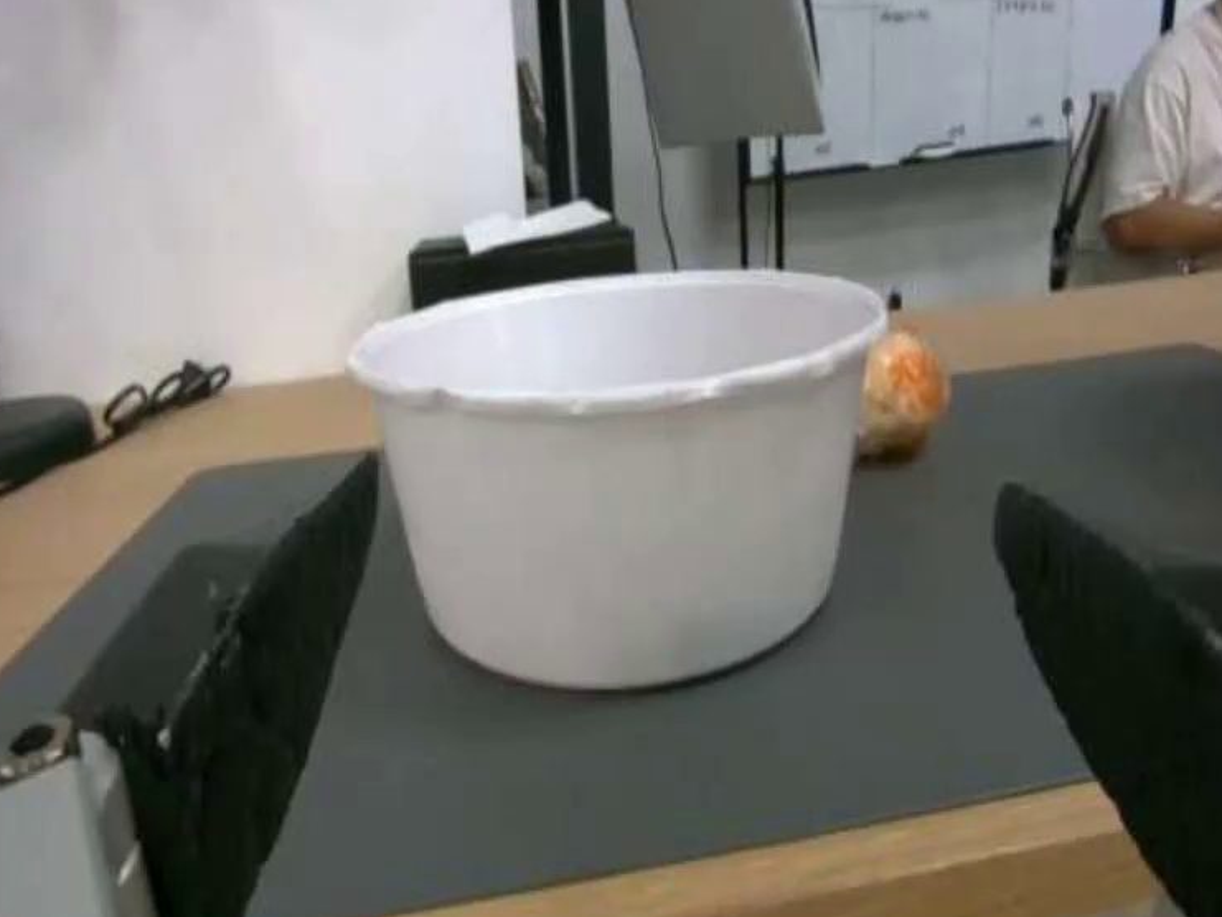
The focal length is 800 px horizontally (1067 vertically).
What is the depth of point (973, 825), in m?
0.246
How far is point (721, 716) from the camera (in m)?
0.294
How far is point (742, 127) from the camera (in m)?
1.905
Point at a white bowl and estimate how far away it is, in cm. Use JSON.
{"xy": [619, 452], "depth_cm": 25.9}
